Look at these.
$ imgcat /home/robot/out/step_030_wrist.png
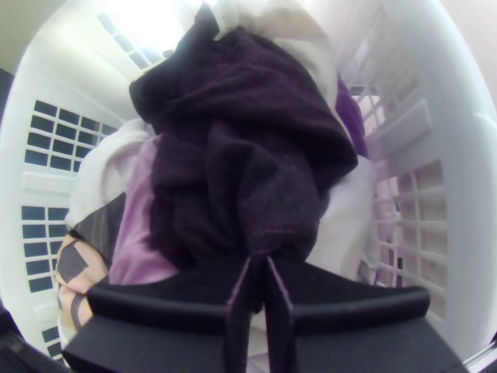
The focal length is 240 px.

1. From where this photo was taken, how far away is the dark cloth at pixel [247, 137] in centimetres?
12.5 cm
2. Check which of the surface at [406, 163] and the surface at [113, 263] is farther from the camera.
the surface at [406, 163]
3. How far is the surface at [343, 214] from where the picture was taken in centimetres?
13.0 cm
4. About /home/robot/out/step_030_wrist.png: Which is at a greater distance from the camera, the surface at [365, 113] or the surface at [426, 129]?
the surface at [365, 113]
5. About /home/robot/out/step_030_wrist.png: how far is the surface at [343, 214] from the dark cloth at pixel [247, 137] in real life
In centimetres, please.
7.1 cm
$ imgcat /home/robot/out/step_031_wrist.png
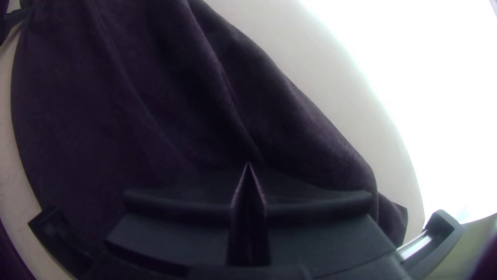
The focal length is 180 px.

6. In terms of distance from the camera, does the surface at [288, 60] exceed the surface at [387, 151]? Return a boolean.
false
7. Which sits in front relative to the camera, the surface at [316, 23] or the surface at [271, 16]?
the surface at [271, 16]
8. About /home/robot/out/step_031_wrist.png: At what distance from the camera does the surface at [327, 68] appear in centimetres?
13.5 cm
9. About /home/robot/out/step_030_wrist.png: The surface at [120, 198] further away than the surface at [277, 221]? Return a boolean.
true
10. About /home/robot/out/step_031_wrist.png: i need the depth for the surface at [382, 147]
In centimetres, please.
14.0 cm
